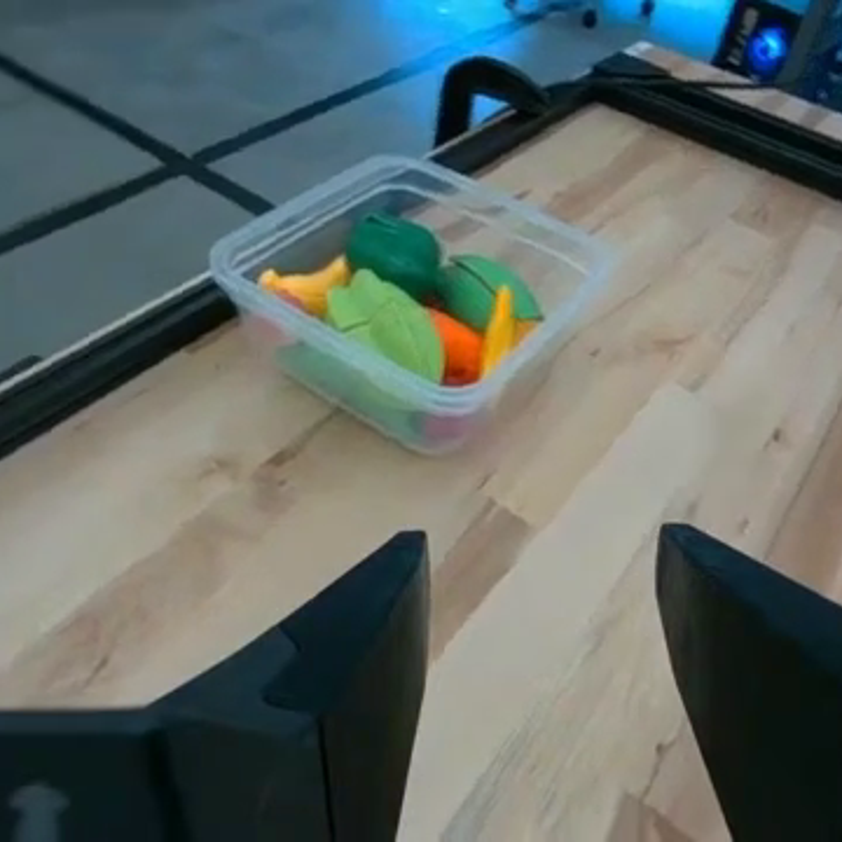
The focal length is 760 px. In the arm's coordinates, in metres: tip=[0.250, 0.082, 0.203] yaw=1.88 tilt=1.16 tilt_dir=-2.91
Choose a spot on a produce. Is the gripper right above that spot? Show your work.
Produce: pixel (405, 305)
Where the gripper would land: below the picture
Gap right in the picture: about -0.021 m
Gap up in the picture: about 0.257 m
Picture right, in the arm's axes = (cos(yaw), sin(yaw)) = (cos(1.88), sin(1.88)) = (-0.304, 0.953)
Picture up, in the arm's axes = (-sin(yaw), cos(yaw)) = (-0.953, -0.304)
Move = gap right * picture right + gap up * picture up = -0.021 * (-0.304, 0.953) + 0.257 * (-0.953, -0.304) = (-0.239, -0.098) m
Goal = tip + move = (0.250, 0.082) + (-0.239, -0.098) = (0.011, -0.016) m
Distance to move = sqrt((-0.239)^2 + (-0.098)^2) = 0.258 m
Lined up (within 0.02 m)? 0.258 >= 0.02, so no
